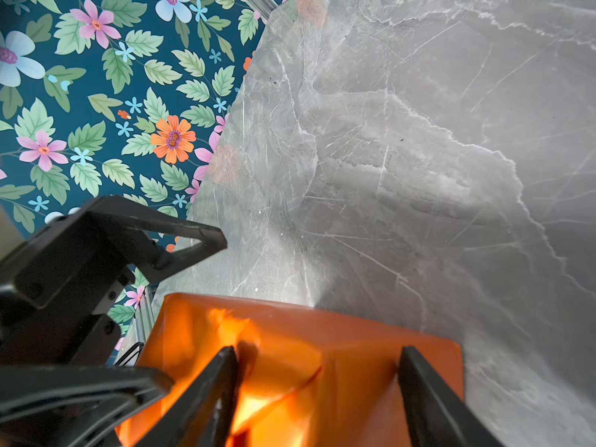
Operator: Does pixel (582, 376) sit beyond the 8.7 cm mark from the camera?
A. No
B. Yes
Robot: B
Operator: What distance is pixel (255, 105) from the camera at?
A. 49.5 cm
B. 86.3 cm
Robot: A
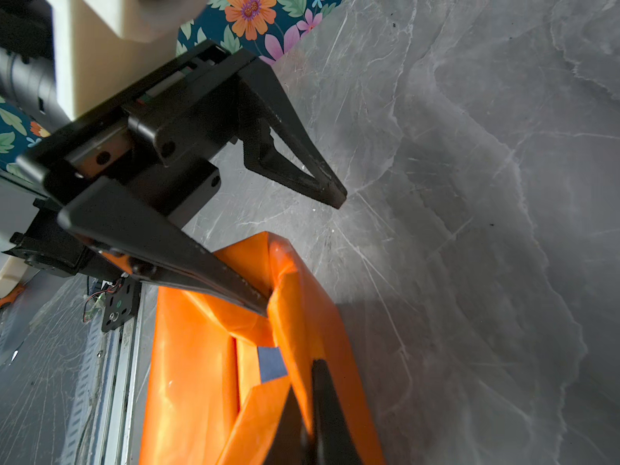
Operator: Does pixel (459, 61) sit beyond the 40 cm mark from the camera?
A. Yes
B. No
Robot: B
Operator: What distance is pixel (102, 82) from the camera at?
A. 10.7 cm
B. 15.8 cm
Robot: A
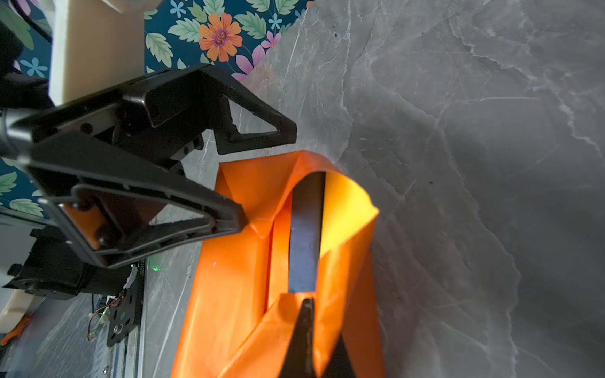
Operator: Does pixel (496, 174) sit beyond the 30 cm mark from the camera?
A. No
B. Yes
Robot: A
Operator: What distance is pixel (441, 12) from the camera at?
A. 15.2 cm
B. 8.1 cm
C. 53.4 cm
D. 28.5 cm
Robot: D
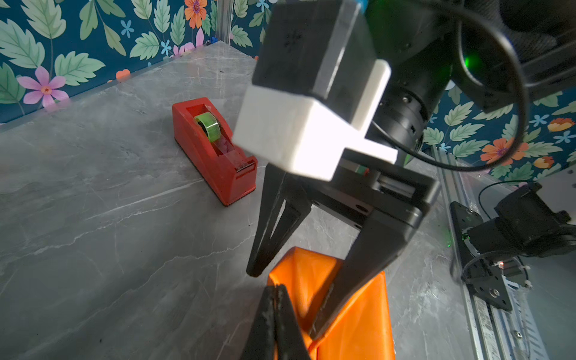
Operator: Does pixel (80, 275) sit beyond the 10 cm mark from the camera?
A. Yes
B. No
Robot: A
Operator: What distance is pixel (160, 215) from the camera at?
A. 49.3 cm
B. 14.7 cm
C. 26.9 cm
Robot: C
